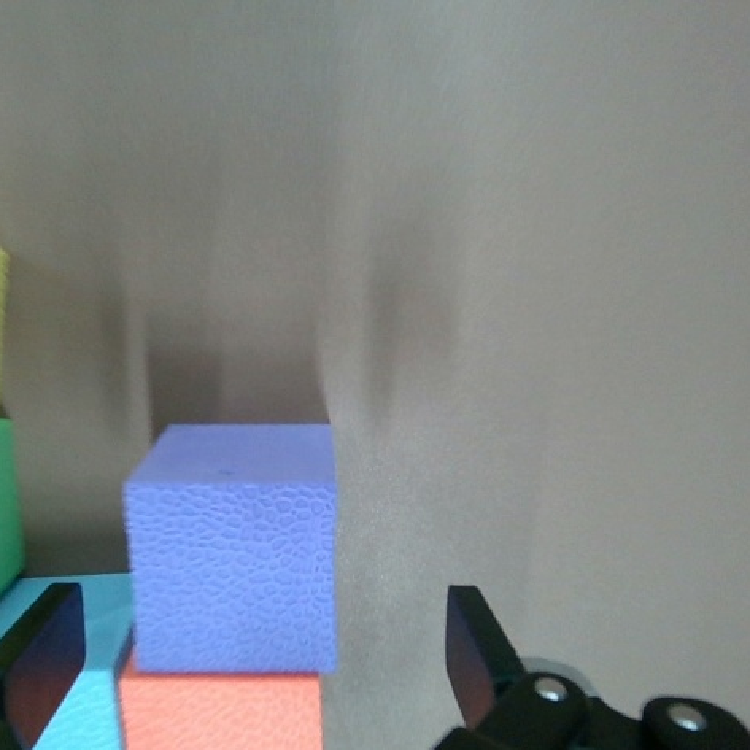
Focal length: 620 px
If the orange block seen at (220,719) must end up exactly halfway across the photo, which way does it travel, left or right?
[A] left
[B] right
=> [B]
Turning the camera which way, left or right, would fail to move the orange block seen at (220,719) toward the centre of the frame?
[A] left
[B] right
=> [B]
